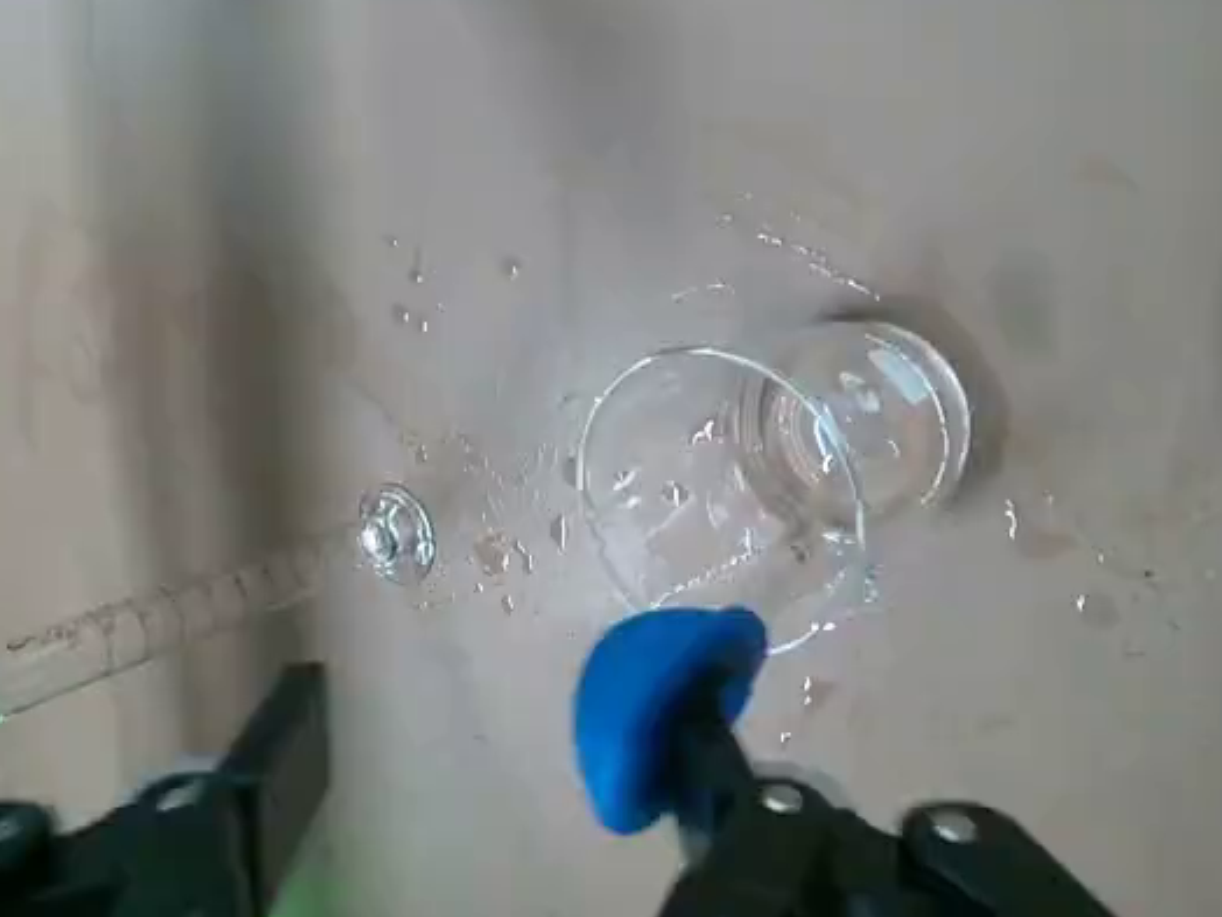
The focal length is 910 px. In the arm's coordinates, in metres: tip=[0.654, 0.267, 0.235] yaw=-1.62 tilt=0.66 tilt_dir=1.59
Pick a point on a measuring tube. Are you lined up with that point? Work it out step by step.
Measuring tube: pixel (38, 675)
Spot straight below the gripper: (911, 448)
Error right in the picture ~ -0.280 m
Error up in the picture ~ -0.094 m
Picture right, in the arm's axes = (cos(yaw), sin(yaw)) = (cos(-1.62), sin(-1.62)) = (-0.049, -0.999)
Picture up, in the arm's axes = (-sin(yaw), cos(yaw)) = (0.999, -0.049)
Move = error right * picture right + error up * picture up = -0.280 * (-0.049, -0.999) + (-0.094) * (0.999, -0.049) = (-0.080, 0.284) m
Target = tip + move = (0.654, 0.267) + (-0.080, 0.284) = (0.574, 0.551) m
Length of the move = sqrt((-0.080)**2 + 0.284**2) = 0.295 m
Lined up (within 0.02 m)? 0.295 >= 0.02, so no
